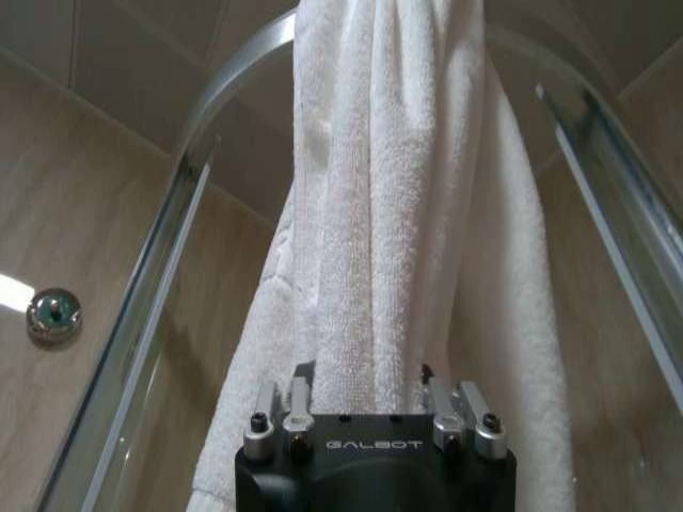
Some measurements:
Operator: farther from camera: the surface at <88, 236> or the surface at <22, 313>?
Robot: surface at <88, 236>
Operator: Guess how far the surface at <180, 50> is from the lens. Measure in centimetres. Number only.
Robot: 87.9
Operator: I'm trying to tell which is farther from the camera, the surface at <646, 25> or the surface at <134, 203>.
Robot: surface at <134, 203>
Operator: Depth to the surface at <187, 176>, please. Measure in centimetres. Number only.
Robot: 61.3
